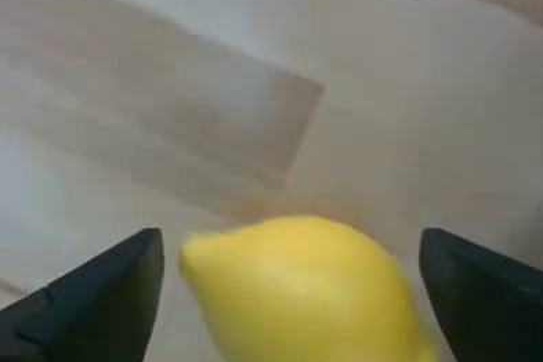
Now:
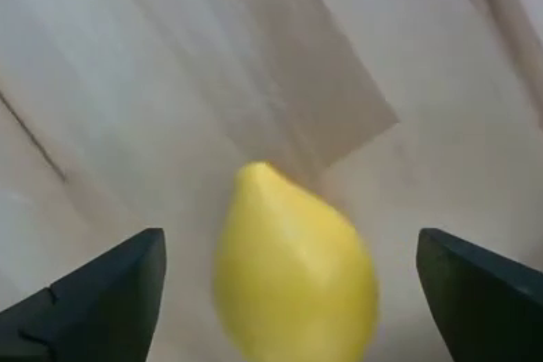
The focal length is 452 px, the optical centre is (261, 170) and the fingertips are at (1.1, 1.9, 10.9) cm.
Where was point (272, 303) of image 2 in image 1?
[286, 351]
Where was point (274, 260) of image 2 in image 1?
[275, 313]
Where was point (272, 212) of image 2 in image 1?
[246, 258]
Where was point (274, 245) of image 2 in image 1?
[269, 296]
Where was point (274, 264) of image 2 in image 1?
[276, 317]
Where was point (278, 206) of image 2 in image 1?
[248, 250]
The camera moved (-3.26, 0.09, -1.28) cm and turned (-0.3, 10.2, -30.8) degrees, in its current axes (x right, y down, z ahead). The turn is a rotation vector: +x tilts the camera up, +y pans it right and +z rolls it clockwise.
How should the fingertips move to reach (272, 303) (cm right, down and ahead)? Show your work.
Same point in image 1: (286, 351)
Lens distortion: small
Without the rotation = (286, 351) rotated by (0.3, -10.2, 30.8) degrees = (111, 318)
Shift in x = 111 - 272 = -161 px
Pixels from centre = 111 - 261 = -150 px
Depth = (focal length × move right - pixels from centre × move ahead) / shift = (452 × (-3.26) - (-150) × (-1.28)) / (-161) = (-1473.52 - 192) / (-161) = -1665.52 / (-161) = 10.3 cm
Right of the camera = (x - centre x) × depth / focal length = (272 - 261) × 10.3 / 452 = 0.3 cm
Down from the camera = (y - centre y) × depth / focal length = (303 - 170) × 10.3 / 452 = 3.0 cm
From the fingertips = (right, down, depth) - fingertips = (0.3, 3.0, 10.3) - (1.1, 1.9, 10.9) = (-0.8, 1.1, -0.6) cm
Between the fingers? yes
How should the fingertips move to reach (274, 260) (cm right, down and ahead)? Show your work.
Same point in image 1: (275, 313)
Lens distortion: small
Without the rotation = (275, 313) rotated by (0.3, -10.2, 30.8) degrees = (121, 279)
Shift in x = 121 - 274 = -153 px
Pixels from centre = 121 - 261 = -140 px
Depth = (focal length × move right - pixels from centre × move ahead) / shift = (452 × (-3.26) - (-140) × (-1.28)) / (-153) = (-1473.52 - 179.2) / (-153) = -1652.72 / (-153) = 10.8 cm
Right of the camera = (x - centre x) × depth / focal length = (274 - 261) × 10.8 / 452 = 0.3 cm
Down from the camera = (y - centre y) × depth / focal length = (260 - 170) × 10.8 / 452 = 2.2 cm
From the fingertips = (right, down, depth) - fingertips = (0.3, 2.2, 10.8) - (1.1, 1.9, 10.9) = (-0.8, 0.3, -0.1) cm
Between the fingers? yes
